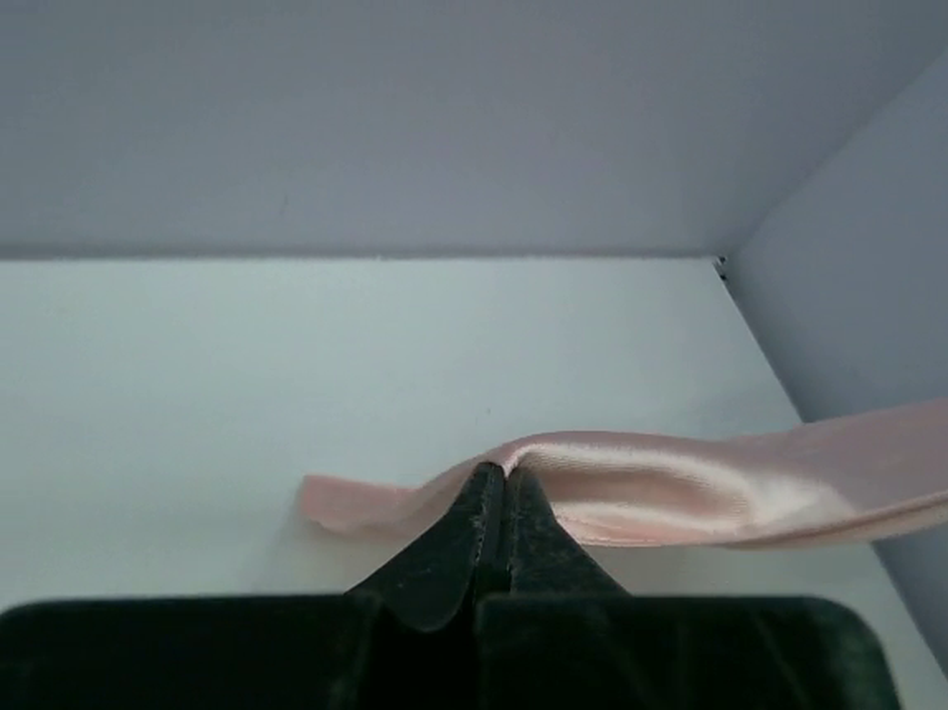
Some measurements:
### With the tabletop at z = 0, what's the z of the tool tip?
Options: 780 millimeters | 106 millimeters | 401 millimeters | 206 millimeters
401 millimeters

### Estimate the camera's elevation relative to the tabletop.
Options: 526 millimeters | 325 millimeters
526 millimeters

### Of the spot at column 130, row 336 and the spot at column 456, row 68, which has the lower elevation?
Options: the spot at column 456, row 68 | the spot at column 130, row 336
the spot at column 130, row 336

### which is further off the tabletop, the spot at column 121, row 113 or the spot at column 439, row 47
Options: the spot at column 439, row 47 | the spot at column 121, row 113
the spot at column 439, row 47

